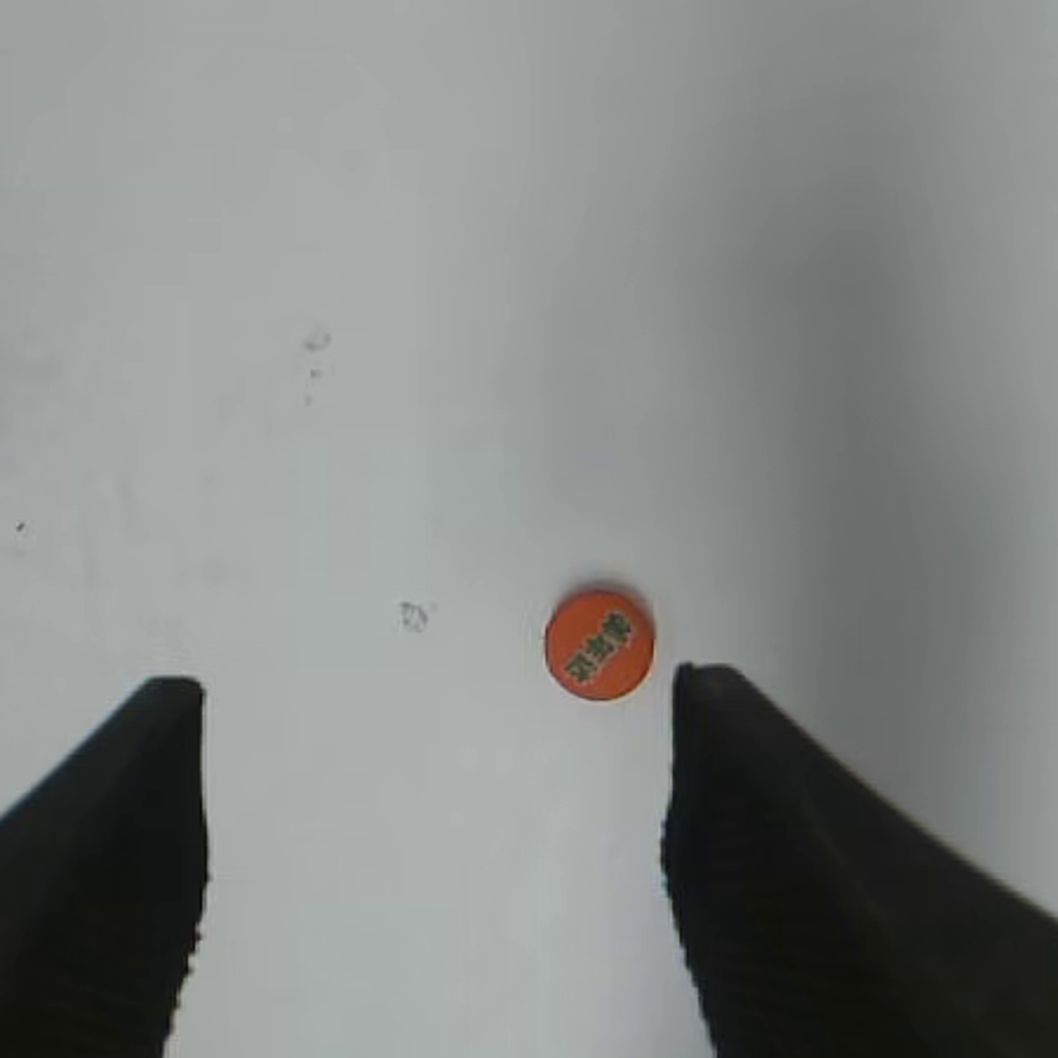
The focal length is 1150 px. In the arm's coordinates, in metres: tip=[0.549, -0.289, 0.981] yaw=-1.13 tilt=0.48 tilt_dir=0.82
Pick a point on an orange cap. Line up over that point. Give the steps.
Orange cap: pixel (598, 640)
Going straight down, the gripper lands at: (560, 624)
Gap right in the picture: about 0.009 m
Gap up in the picture: about -0.003 m
Picture right, in the arm's axes = (cos(yaw), sin(yaw)) = (cos(-1.13), sin(-1.13)) = (0.427, -0.904)
Picture up, in the arm's axes = (-sin(yaw), cos(yaw)) = (0.904, 0.427)
Move = gap right * picture right + gap up * picture up = 0.009 * (0.427, -0.904) + (-0.003) * (0.904, 0.427) = (0.001, -0.009) m
New position = tip + move = (0.549, -0.289) + (0.001, -0.009) = (0.550, -0.298) m
Distance to move = sqrt(0.001^2 + (-0.009)^2) = 0.009 m
Lined up before the move (within 0.02 m)? 0.009 < 0.02, so yes
